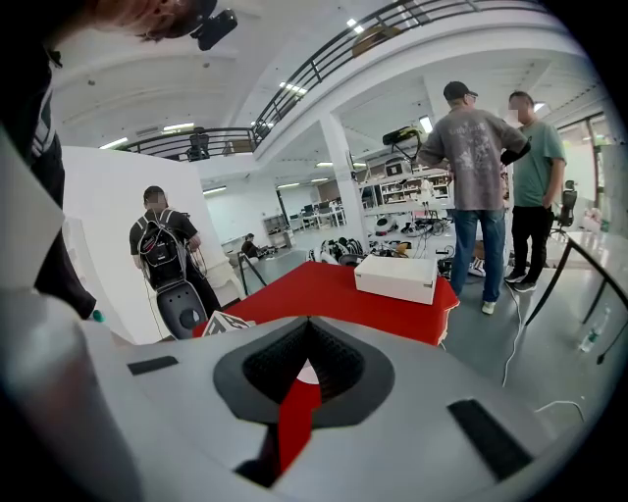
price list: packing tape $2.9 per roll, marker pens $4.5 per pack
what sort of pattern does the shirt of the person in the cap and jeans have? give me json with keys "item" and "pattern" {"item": "shirt", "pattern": "mottled, faded-looking"}
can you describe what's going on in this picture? it's a big, bright indoor workspace with white walls, an upper level with dark railings and lots of equipment in the background. a few people are standing around, including two on the right and one on the left wearing a backpack. closer to the camera there's a red surface with a box on it, and part of a gripper fills the bottom of the view.
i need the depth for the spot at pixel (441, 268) Approximately 1.47 m.
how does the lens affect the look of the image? it's a wide fisheye-style view, with curved lines and dark corners.
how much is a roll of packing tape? a roll of packing tape is $2.9.
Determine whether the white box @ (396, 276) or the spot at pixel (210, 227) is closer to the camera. The white box @ (396, 276) sits closer.
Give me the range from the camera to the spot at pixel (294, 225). It's roughly 5.79 m from the lens.
